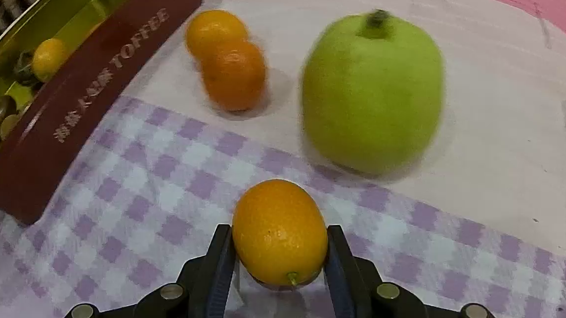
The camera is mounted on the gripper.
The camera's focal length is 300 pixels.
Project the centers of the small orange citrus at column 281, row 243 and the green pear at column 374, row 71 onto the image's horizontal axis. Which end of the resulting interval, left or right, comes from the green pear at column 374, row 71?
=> right
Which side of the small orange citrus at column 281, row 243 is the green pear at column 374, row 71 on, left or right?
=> right
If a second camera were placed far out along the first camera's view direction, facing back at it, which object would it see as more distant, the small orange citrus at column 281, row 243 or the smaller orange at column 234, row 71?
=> the small orange citrus
